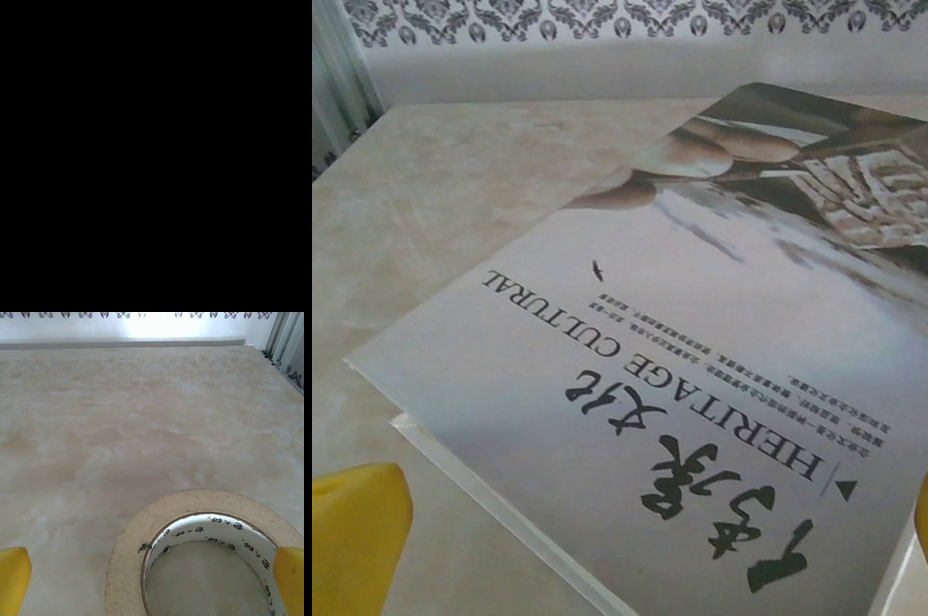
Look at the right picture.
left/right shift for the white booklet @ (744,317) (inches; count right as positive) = 1.1
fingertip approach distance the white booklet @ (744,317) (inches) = 3.4
